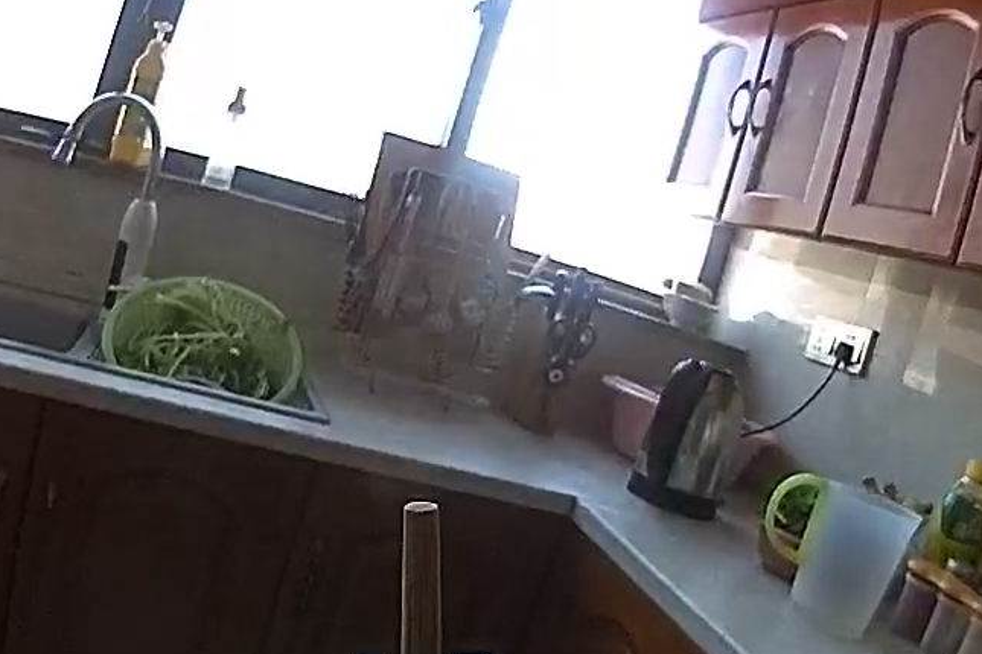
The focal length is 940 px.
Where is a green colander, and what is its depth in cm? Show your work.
Position in the image: (178, 330)
Endpoints: (110, 310), (303, 354)
Span in the image = sqrt((303 - 110)^2 + (354 - 310)^2) = 198 px
True span ≈ 31.1 cm
Distance = focal length * true span / span in the image = 940 * 31.1 / 198 = 147.6 cm
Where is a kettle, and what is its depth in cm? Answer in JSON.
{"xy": [695, 426], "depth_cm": 137.1}
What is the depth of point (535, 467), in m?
1.38
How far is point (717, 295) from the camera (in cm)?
206.7
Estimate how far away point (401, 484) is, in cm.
124.2
